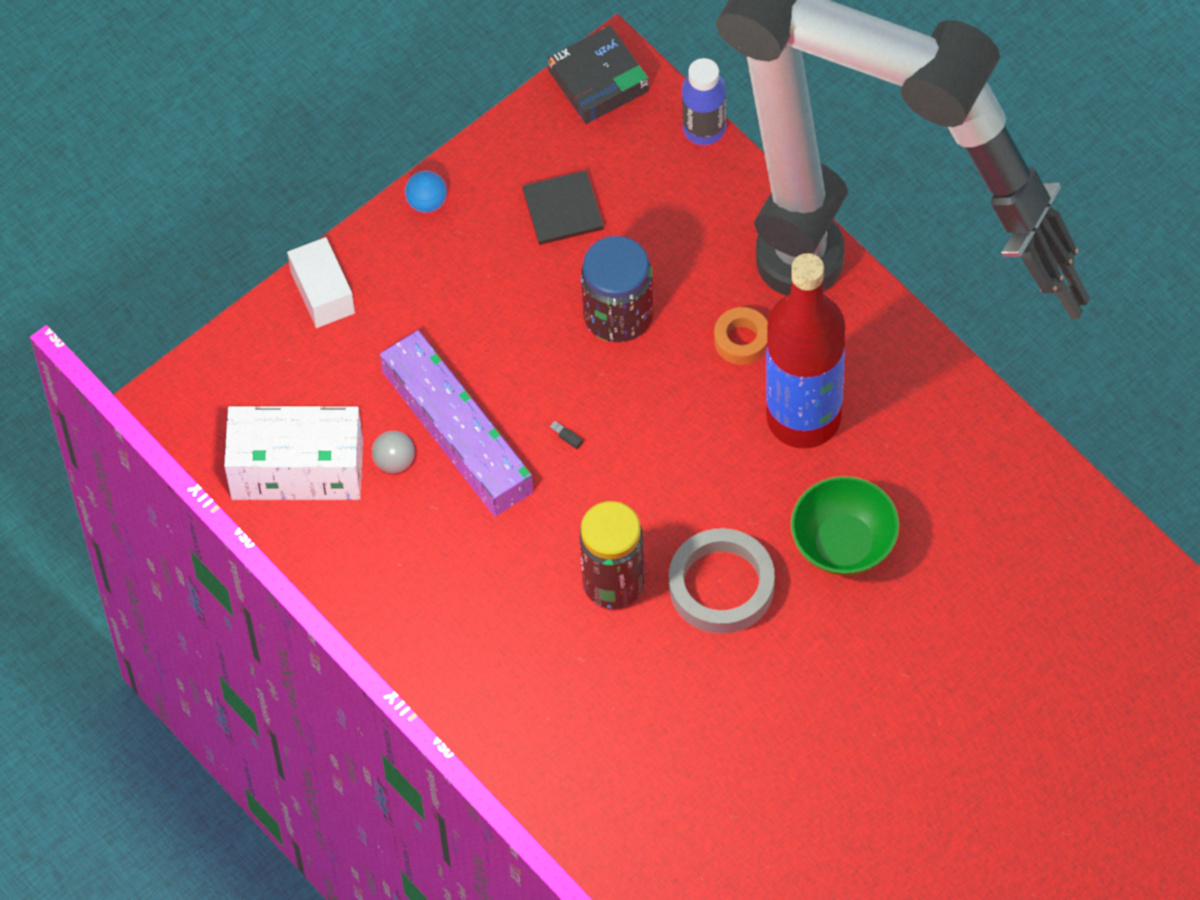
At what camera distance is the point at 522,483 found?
188.33 inches

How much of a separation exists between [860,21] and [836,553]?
561mm

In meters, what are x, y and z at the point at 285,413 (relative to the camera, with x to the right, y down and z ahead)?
(-0.312, -0.036, 4.781)

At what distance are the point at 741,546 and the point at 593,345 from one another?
0.927ft

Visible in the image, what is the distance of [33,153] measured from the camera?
18.779 ft

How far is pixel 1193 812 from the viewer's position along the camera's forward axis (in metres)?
4.640

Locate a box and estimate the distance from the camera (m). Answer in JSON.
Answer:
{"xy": [456, 423], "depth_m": 4.809}

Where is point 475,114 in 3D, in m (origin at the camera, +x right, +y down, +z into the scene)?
(-0.148, -0.399, 5.733)

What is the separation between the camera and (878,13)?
5.784 meters

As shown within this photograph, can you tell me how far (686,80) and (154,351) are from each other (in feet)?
3.066

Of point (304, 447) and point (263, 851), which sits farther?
point (263, 851)

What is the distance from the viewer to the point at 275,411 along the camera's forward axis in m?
4.783

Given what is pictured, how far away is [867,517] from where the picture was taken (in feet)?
15.702

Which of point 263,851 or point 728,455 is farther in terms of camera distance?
point 263,851

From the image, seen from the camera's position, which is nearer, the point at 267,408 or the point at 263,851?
the point at 267,408

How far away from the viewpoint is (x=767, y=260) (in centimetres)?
489.2

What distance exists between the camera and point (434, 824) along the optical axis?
15.199 ft

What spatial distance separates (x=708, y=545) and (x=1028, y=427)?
35.1cm
